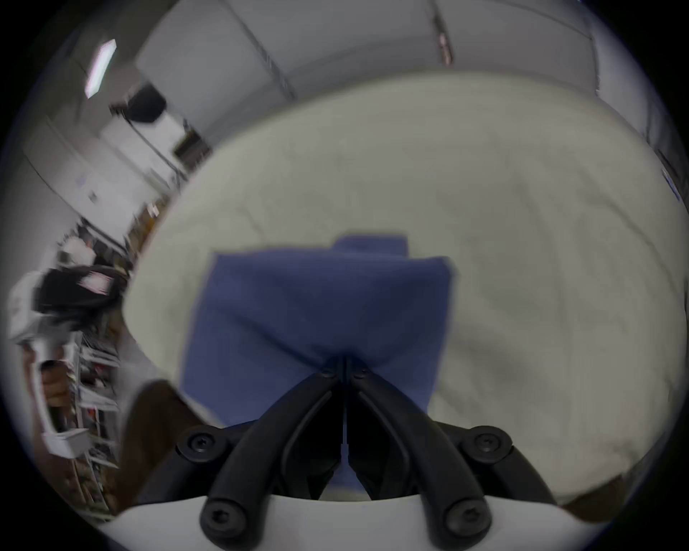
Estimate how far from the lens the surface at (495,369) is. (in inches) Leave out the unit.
3.5

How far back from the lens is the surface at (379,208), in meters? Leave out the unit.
0.162

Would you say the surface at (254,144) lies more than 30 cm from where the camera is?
yes

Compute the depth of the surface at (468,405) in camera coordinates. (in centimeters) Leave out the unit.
8.7

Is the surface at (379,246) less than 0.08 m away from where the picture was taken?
no

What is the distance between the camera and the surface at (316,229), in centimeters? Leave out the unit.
17.7

